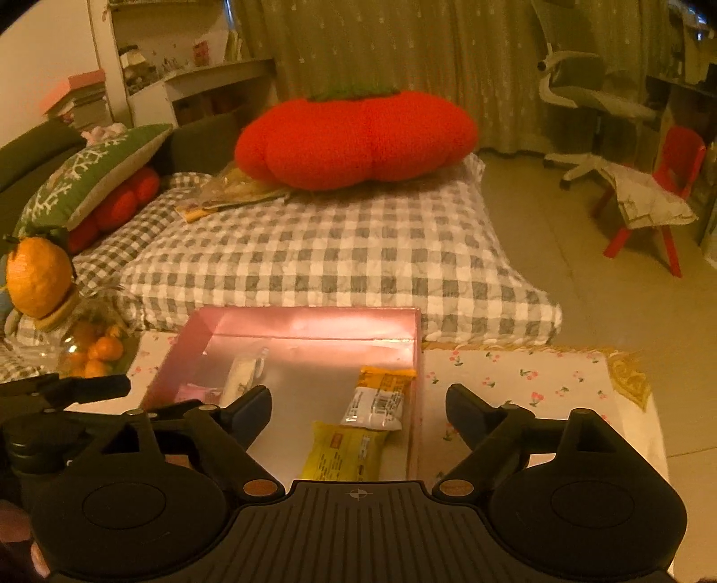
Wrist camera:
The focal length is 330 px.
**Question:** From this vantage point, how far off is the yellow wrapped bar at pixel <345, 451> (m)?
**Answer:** about 0.237 metres

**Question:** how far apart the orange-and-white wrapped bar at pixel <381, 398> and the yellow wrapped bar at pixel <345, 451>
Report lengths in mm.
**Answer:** about 59 millimetres

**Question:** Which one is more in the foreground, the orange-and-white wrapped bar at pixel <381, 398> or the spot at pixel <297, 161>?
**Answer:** the orange-and-white wrapped bar at pixel <381, 398>

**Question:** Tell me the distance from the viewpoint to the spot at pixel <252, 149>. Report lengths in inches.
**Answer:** about 16.2 inches

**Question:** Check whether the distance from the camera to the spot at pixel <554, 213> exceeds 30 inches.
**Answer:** yes

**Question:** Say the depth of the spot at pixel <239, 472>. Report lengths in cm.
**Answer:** about 6.1 centimetres

